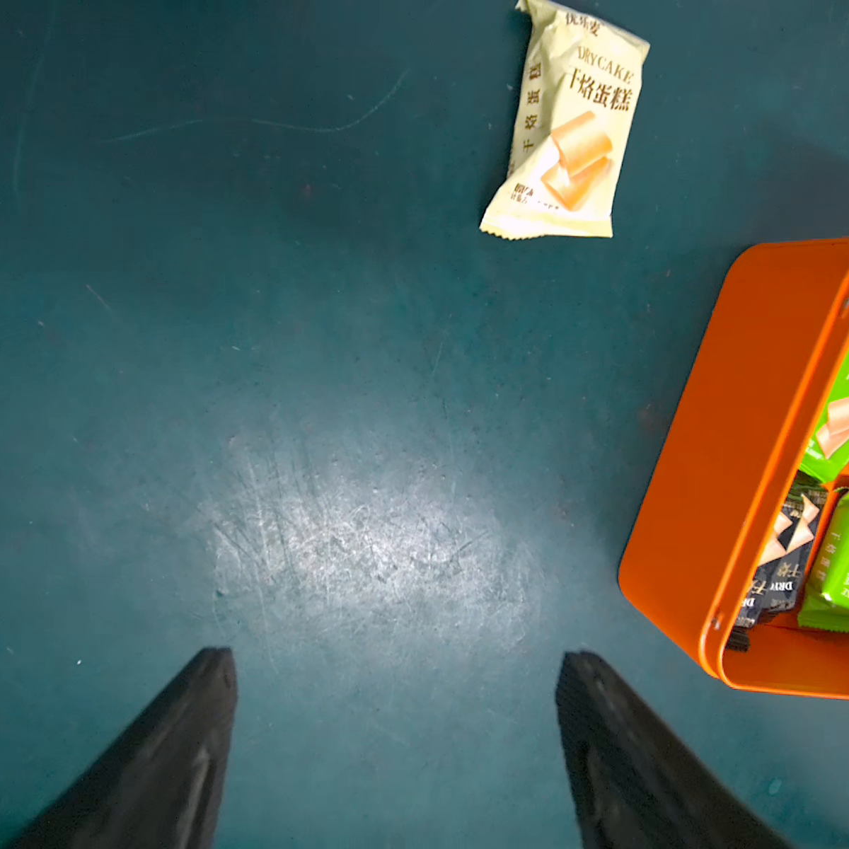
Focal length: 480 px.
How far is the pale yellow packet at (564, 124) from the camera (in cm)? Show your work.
Actual span: about 4.2 cm
Edge pixels: (517, 117), (628, 135)
Span in the image = sqrt((628 - 517)^2 + (135 - 117)^2) = 112 px
Distance = focal length * actual span / span in the image = 480 * 4.2 / 112 = 18.0 cm
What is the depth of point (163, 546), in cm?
18.9
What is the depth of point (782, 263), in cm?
19.9
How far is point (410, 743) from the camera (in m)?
0.241
